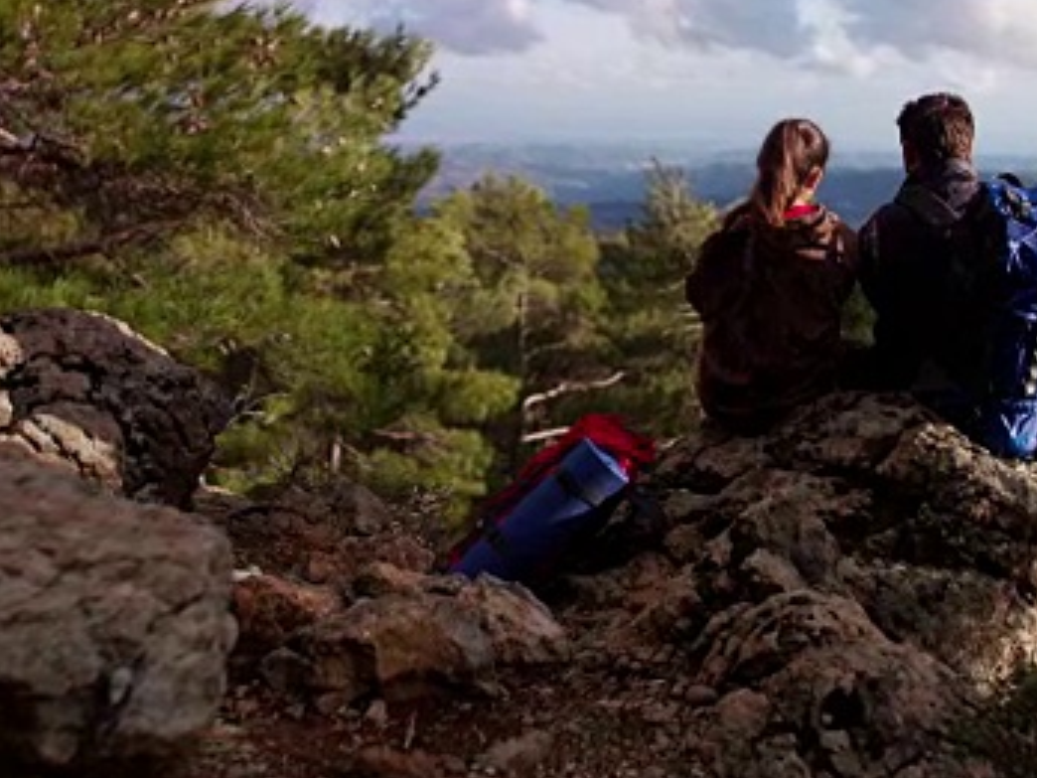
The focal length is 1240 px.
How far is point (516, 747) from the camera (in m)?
3.604
